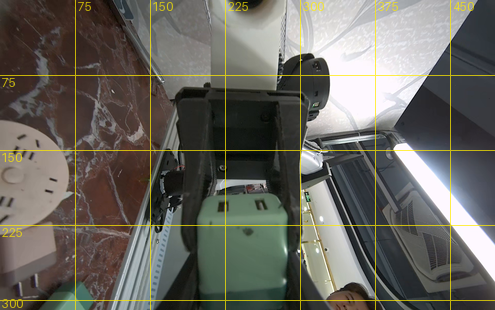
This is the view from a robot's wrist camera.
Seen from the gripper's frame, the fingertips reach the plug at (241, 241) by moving 0.2 cm left, 2.5 cm up and 1.2 cm back.
